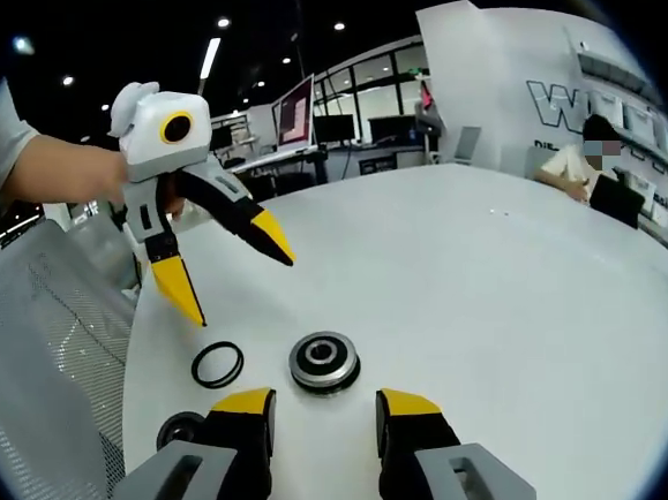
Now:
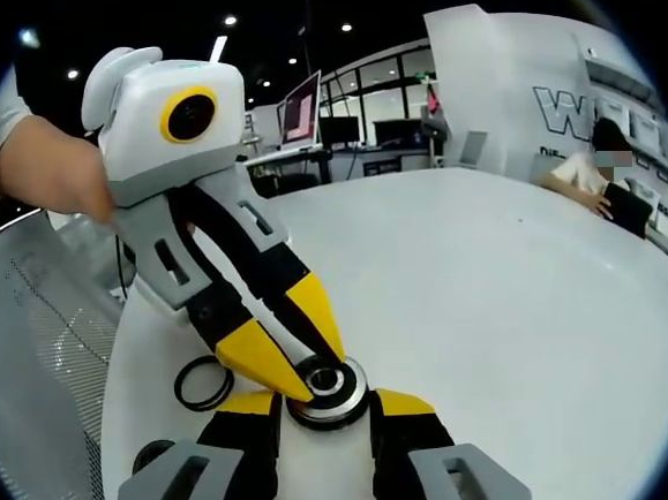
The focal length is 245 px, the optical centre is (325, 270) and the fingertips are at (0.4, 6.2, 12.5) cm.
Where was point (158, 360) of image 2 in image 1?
[175, 345]
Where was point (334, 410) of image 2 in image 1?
[329, 376]
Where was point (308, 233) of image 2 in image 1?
[306, 231]
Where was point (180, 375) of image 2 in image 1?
[196, 358]
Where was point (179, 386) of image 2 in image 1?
[195, 368]
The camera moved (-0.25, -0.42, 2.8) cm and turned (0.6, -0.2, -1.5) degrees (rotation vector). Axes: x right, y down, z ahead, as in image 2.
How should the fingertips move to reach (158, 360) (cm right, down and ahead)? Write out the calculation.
Match in image 1: (175, 345)
Lens distortion: too large to triangulate
Depth ≈ 15.4 cm
Right of the camera ≈ -13.5 cm
Down from the camera ≈ 7.3 cm
From the fingertips = (right, down, depth) - fingertips = (-13.5, 7.3, 15.4) - (0.4, 6.2, 12.5) = (-13.9, 1.1, 2.9) cm
Would the fingertips close on that exact spot? no
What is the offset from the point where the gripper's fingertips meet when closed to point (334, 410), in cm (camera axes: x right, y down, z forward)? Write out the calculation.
Match in image 1: (329, 376)
Lens distortion: too large to triangulate
Depth ≈ 9.9 cm
Right of the camera ≈ 0.4 cm
Down from the camera ≈ 6.5 cm
From the fingertips = (right, down, depth) - fingertips = (0.4, 6.5, 9.9) - (0.4, 6.2, 12.5) = (0.0, 0.3, -2.6) cm
Would the fingertips close on that exact spot? maybe
